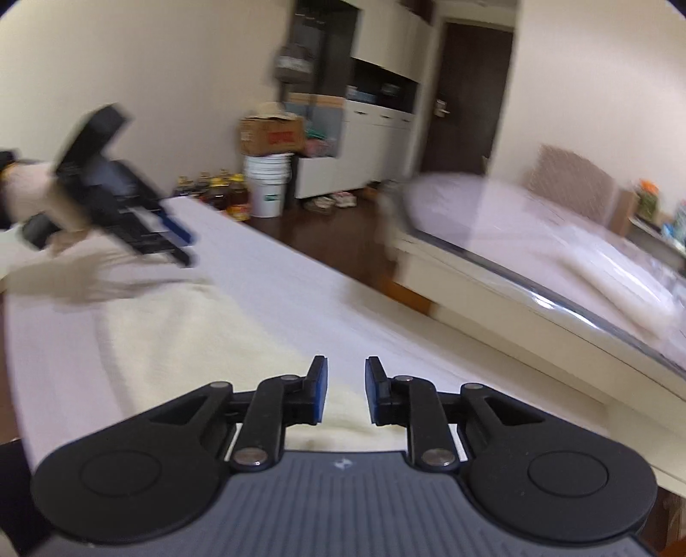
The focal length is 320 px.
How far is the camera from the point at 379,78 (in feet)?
8.289

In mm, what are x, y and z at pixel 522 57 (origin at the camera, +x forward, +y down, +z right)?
(1134, -1220, 937)

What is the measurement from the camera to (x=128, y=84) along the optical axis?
114.6 centimetres

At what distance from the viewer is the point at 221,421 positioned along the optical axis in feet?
0.241

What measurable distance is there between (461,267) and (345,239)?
1.787 metres

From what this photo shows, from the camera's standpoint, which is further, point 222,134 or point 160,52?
point 222,134

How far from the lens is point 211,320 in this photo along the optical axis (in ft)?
0.978

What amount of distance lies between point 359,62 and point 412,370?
2.644 m

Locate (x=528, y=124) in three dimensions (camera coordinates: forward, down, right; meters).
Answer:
(1.274, -0.850, 0.949)

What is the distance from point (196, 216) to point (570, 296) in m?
0.567

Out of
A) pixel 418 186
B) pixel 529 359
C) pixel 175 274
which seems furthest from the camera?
pixel 418 186

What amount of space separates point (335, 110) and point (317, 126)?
208 mm

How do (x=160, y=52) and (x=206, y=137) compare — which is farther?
(x=206, y=137)

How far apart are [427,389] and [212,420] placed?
2.45 inches

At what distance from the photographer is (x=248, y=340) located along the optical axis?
0.282m

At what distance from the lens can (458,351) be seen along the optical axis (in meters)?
0.313

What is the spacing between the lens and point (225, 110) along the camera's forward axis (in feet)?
5.657

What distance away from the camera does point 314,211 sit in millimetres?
2344

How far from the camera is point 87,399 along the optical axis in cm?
18.4

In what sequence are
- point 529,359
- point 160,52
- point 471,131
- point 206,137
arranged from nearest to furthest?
point 529,359 < point 160,52 < point 206,137 < point 471,131

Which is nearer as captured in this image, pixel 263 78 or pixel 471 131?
pixel 263 78

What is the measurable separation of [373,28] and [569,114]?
166.9 centimetres

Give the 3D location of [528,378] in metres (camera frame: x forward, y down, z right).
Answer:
(0.284, 0.092, 0.193)
